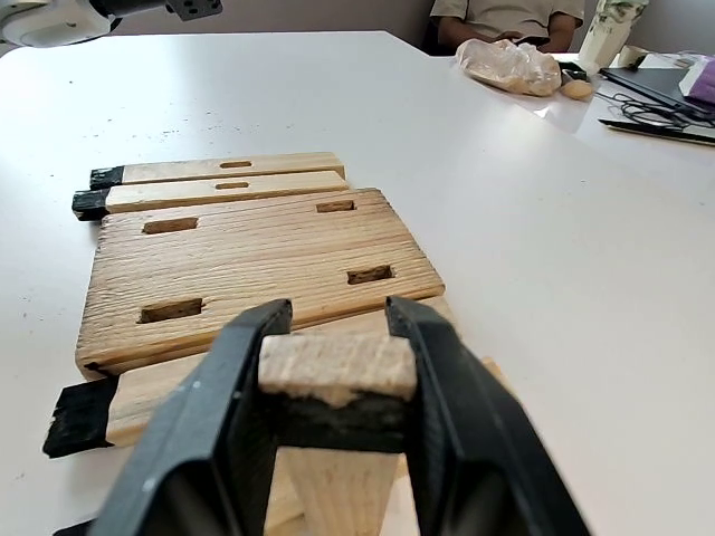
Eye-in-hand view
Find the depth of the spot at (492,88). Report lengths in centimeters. 57.4 cm
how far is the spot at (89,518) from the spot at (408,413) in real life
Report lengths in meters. 0.174 m
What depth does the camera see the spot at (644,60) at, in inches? 28.8 in
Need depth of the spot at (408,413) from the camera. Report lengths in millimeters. 67 mm
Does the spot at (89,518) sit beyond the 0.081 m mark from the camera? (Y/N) Y
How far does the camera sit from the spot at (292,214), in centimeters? 25.8 cm
